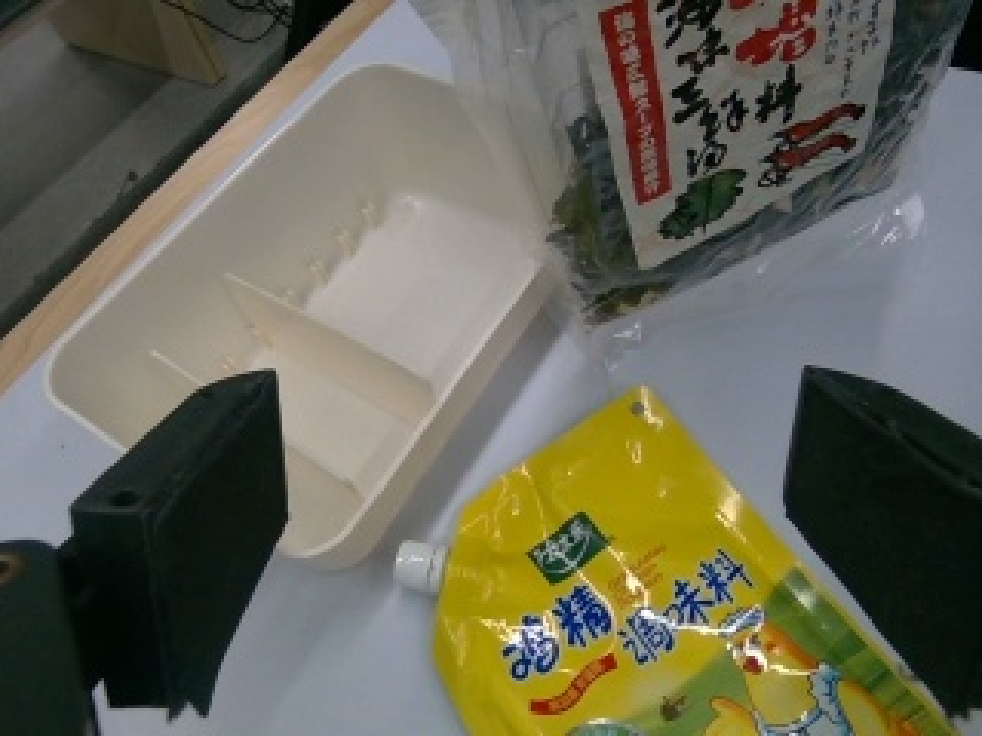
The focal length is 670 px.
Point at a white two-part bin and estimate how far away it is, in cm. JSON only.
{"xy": [342, 274], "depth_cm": 39.4}
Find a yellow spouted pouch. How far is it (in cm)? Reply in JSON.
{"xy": [636, 621], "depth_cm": 26.6}
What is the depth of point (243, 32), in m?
1.666
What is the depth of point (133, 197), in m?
1.408
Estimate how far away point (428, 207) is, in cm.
41.0
